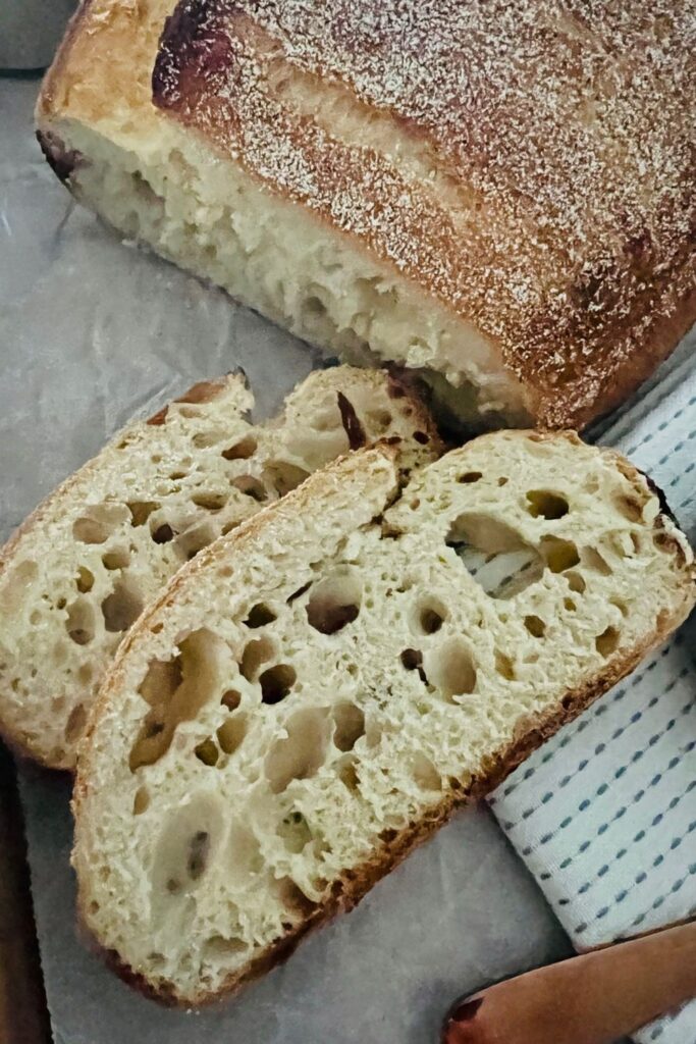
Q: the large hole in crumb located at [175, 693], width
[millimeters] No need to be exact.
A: 14
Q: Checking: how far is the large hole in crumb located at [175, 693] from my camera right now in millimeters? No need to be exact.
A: 330
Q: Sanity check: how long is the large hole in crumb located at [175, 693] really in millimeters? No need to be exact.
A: 35
